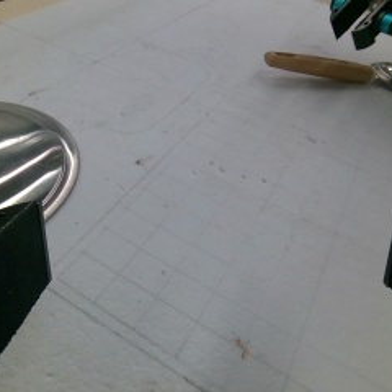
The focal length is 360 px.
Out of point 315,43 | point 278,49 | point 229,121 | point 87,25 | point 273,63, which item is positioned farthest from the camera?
point 315,43

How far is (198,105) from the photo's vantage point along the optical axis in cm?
30.9

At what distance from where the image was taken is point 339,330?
184 mm

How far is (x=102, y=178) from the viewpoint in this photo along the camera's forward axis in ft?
0.758

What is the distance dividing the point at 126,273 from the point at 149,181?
71 mm

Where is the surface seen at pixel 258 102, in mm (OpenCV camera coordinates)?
(57, -86, 328)

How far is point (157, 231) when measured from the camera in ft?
0.686

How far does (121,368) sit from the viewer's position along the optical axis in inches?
6.08

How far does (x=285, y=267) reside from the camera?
206 millimetres

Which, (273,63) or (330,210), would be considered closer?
(330,210)

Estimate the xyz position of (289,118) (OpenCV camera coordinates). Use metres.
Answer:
(0.083, -0.069, 0.317)

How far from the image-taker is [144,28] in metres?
0.404

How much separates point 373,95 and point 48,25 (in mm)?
352

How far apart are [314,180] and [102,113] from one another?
6.75 inches

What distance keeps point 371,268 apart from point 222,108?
174 millimetres

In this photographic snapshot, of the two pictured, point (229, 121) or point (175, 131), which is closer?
point (175, 131)

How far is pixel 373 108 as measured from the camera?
352mm
